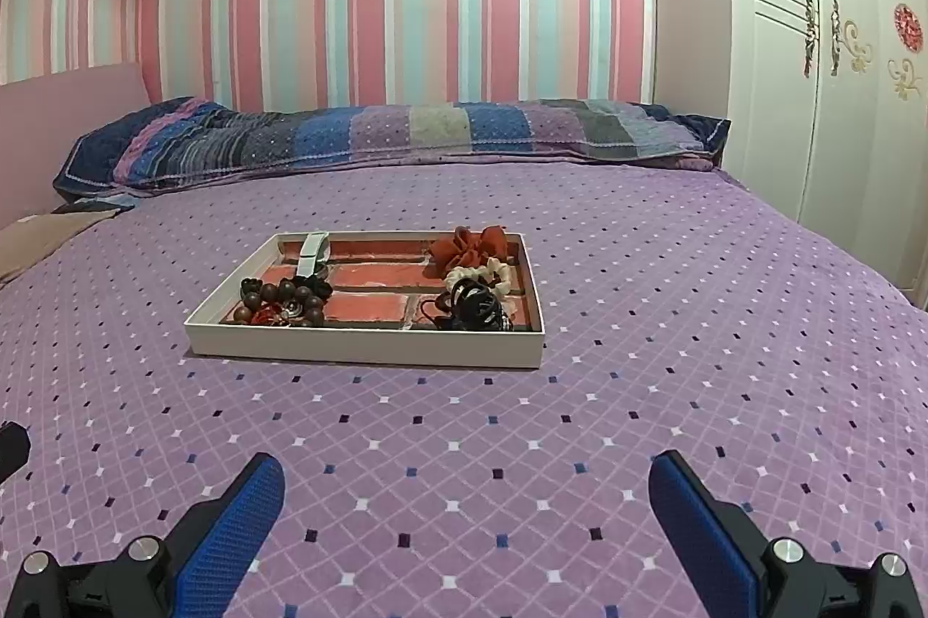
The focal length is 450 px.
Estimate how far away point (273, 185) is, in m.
1.018
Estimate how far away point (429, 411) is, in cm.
32.1
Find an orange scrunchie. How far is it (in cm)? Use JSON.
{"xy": [468, 249], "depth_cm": 52.7}
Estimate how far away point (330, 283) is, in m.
0.503
